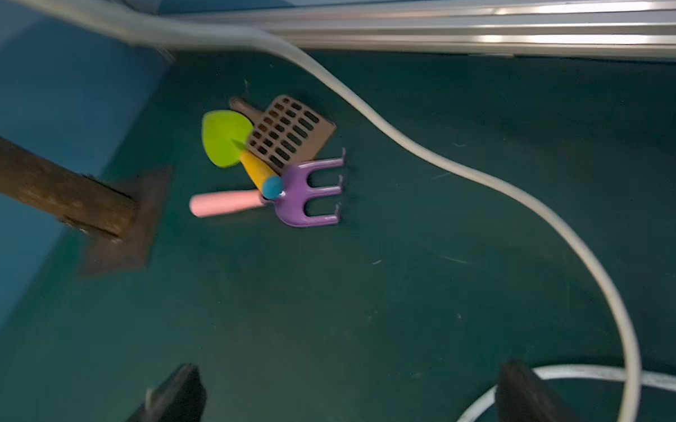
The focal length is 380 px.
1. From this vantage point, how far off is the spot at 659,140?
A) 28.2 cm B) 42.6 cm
A
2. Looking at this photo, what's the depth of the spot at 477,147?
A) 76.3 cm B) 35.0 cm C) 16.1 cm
B
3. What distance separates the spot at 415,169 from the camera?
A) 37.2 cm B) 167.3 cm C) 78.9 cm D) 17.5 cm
A
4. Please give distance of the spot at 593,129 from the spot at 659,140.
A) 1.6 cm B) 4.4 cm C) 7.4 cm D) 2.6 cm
B
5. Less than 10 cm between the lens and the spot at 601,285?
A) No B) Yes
A
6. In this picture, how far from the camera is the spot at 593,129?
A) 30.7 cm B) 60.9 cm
A
